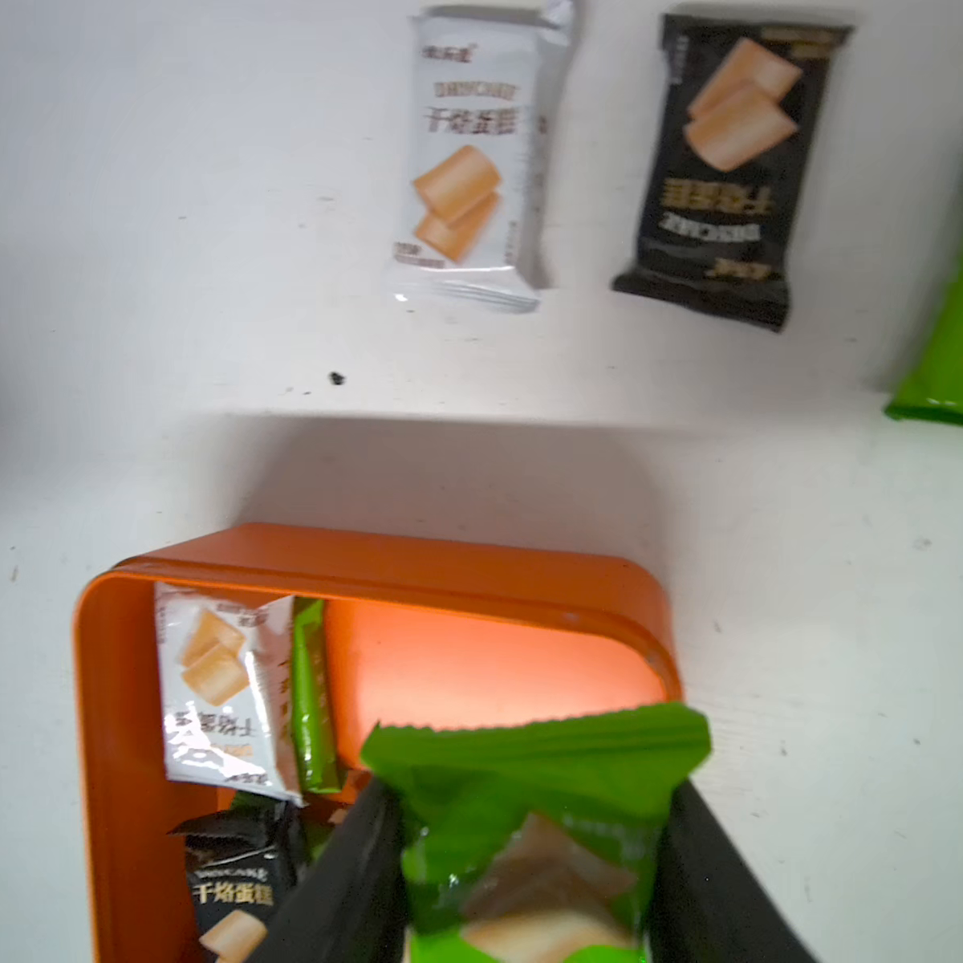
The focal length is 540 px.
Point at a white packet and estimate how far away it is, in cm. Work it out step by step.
Position in the image: (492, 58)
Endpoints: (412, 141), (545, 156)
Apparent span = √((545 - 412)² + (156 - 141)²) = 134 px
Actual span ≈ 4.3 cm
Distance = focal length × actual span / apparent span = 540 × 4.3 / 134 = 17.3 cm
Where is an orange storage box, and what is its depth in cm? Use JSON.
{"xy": [465, 653], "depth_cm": 20.3}
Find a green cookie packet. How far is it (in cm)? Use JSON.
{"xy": [534, 807], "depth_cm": 7.6}
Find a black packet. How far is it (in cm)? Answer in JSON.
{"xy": [749, 71], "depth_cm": 15.3}
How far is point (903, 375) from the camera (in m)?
0.166
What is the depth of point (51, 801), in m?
0.254
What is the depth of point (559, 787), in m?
0.075
